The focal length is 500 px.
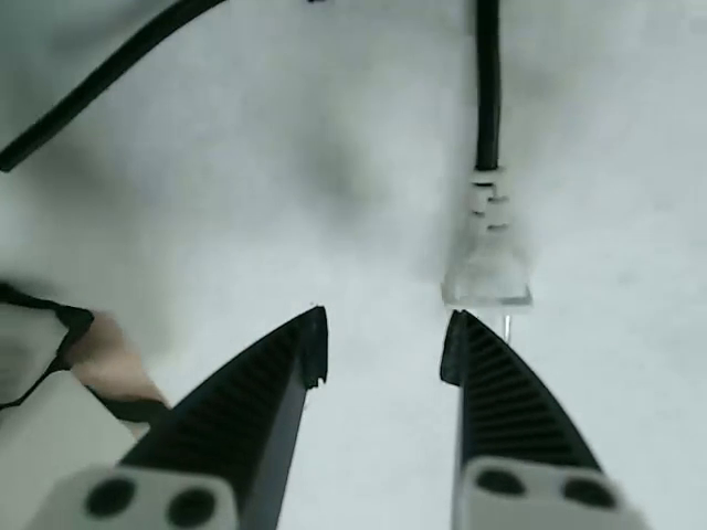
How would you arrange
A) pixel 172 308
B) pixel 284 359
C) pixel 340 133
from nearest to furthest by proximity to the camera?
pixel 284 359
pixel 340 133
pixel 172 308

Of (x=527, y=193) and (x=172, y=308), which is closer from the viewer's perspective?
(x=527, y=193)

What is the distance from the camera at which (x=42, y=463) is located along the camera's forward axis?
14.7 centimetres

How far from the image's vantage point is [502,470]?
0.254 feet

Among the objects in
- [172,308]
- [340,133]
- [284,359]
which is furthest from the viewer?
[172,308]

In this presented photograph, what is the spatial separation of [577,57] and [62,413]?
0.176 meters

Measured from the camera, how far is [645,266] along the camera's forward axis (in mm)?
144

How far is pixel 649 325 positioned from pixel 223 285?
131mm

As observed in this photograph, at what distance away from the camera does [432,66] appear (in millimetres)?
123

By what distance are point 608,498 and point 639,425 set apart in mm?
120

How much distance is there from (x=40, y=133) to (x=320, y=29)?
3.09 inches

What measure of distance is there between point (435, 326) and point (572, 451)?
3.01 inches

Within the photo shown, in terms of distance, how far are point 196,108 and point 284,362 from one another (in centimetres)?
7.0

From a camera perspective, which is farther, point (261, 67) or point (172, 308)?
point (172, 308)

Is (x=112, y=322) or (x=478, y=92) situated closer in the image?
(x=478, y=92)

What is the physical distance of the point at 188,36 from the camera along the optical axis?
0.123m

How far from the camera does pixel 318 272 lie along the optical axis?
152mm

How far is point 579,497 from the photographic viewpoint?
0.238 feet

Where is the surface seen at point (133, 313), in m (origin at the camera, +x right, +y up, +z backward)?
(-0.070, -0.018, -0.164)

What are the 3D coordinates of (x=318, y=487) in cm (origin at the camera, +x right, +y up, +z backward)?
(-1.1, -9.1, -19.9)

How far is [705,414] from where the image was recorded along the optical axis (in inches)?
6.62

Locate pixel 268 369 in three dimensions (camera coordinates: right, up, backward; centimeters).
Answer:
(-1.7, -2.4, -10.7)

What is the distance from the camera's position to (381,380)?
0.171 m
